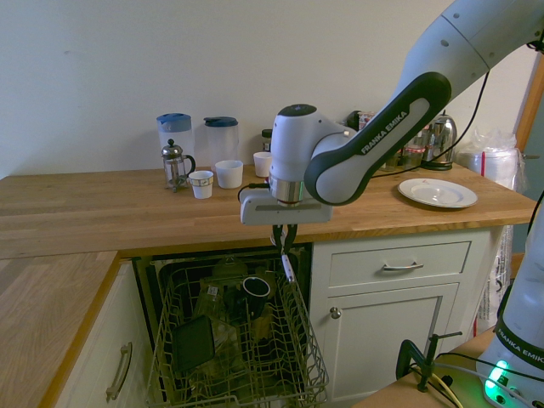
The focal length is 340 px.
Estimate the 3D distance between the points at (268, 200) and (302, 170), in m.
0.102
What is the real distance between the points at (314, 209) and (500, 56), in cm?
40.7
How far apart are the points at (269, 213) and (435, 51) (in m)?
0.413
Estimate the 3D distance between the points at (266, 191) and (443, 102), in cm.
36.1
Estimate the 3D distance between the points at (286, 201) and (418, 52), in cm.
35.1
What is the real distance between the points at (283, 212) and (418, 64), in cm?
37.3
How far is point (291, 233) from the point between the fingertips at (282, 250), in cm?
6.4
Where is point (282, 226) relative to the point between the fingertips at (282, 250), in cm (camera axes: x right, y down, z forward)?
-0.2, -6.1, -5.7
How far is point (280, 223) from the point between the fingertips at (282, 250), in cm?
9.1
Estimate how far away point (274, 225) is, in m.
0.754
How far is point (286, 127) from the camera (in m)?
0.603
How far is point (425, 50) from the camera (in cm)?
48.8
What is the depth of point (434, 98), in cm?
47.6
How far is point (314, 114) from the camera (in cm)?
60.4
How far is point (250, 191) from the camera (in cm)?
70.4
